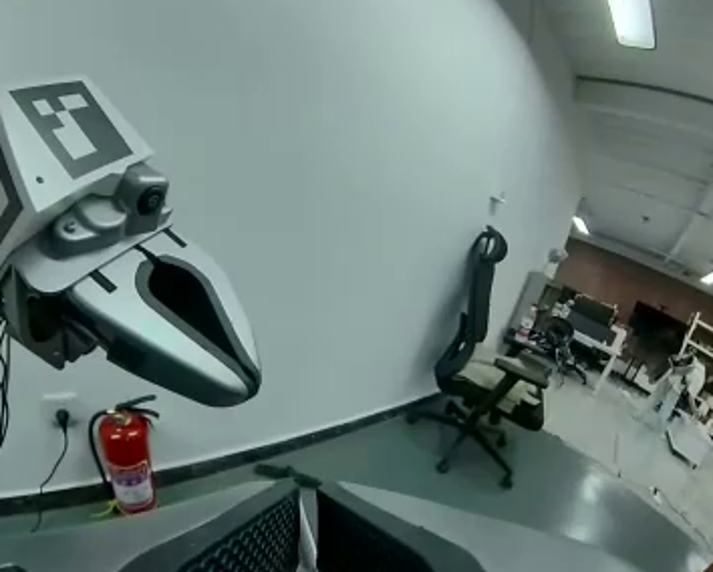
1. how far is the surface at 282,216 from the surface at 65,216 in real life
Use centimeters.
That's roughly 71.4 centimeters.
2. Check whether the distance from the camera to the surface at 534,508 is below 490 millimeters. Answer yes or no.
no
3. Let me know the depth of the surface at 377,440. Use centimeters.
142.5 centimeters, roughly.
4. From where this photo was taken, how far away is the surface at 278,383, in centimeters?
I'd estimate 99.8 centimeters.
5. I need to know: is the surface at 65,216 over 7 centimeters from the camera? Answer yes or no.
yes
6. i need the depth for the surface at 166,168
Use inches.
I'd estimate 22.6 inches.
